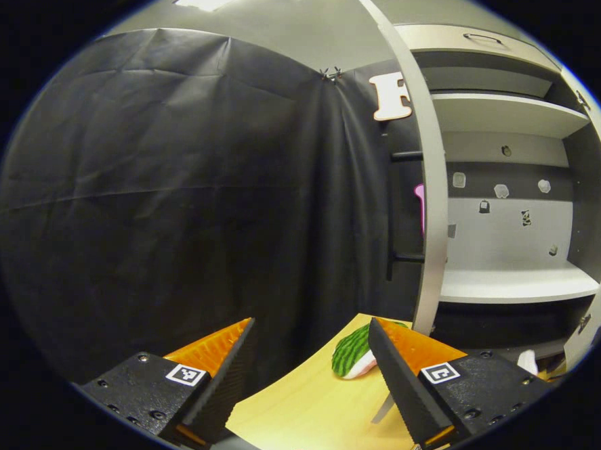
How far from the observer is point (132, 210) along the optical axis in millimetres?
349

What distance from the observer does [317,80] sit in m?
0.809

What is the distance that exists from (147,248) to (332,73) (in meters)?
1.259

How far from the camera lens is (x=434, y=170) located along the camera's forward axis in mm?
121

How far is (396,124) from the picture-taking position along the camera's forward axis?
0.796 m

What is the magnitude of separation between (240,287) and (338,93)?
108.3cm

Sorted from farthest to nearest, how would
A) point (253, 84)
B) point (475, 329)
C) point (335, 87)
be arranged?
point (335, 87) → point (253, 84) → point (475, 329)

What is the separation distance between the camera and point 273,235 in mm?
628

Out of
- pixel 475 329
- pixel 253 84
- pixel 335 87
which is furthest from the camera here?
pixel 335 87

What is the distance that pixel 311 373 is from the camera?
1.611 ft

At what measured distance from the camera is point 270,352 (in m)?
0.594

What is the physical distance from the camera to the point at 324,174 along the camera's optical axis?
841 mm

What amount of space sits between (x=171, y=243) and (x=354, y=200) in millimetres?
779

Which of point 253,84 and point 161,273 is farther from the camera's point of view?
point 253,84

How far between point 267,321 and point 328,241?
16.15 inches

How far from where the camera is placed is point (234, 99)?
0.501 meters

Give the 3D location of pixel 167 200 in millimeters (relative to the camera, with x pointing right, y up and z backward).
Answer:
(-292, 61, -407)

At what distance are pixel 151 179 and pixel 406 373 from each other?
0.516 m

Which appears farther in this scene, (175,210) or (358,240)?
(358,240)

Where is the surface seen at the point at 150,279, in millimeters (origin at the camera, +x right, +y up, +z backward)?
(-326, -131, -373)

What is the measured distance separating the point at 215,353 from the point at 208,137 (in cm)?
53.2

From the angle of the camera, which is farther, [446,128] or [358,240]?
[358,240]

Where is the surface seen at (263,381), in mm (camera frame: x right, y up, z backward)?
(-138, -618, -559)
